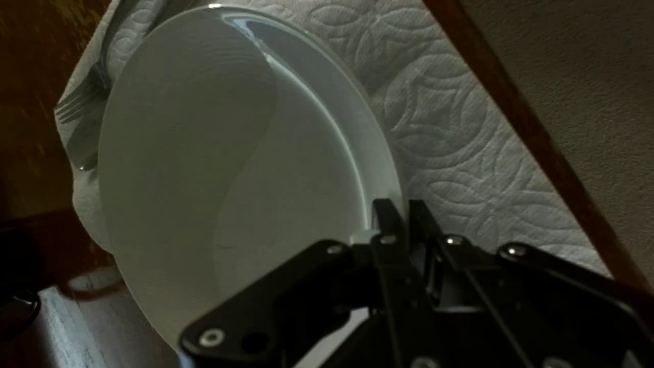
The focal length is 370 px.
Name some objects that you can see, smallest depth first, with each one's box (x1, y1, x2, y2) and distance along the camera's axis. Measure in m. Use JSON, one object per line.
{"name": "white paper towel", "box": [64, 0, 608, 274], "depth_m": 0.176}
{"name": "silver fork", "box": [55, 0, 137, 124], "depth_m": 0.279}
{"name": "black object", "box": [0, 225, 41, 342], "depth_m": 0.375}

